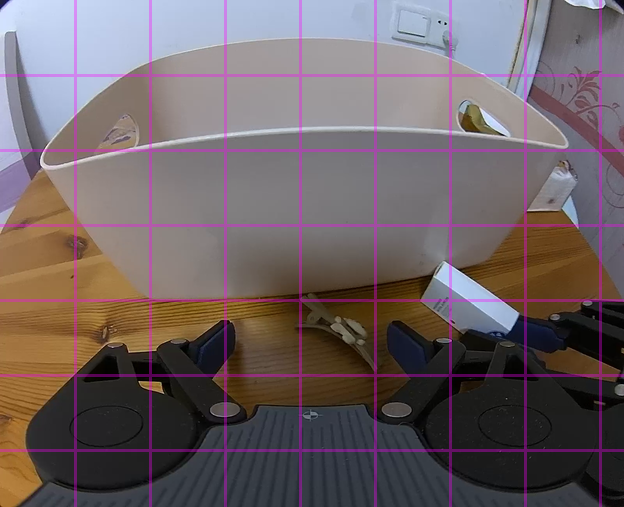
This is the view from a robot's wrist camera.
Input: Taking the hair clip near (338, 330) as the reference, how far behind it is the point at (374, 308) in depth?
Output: My estimate is 2.8 cm.
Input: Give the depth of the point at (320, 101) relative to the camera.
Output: Looks like 25.9 cm.
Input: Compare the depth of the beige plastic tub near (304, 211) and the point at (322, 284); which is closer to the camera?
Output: It's the beige plastic tub near (304, 211).
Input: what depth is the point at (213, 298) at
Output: Close to 16.7 cm.
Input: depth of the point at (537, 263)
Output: It's about 20.5 cm away.
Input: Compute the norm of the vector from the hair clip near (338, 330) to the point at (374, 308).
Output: 3.8 cm or so.
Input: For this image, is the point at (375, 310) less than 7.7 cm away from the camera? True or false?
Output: false
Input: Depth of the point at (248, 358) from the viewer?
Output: About 15.5 cm from the camera.
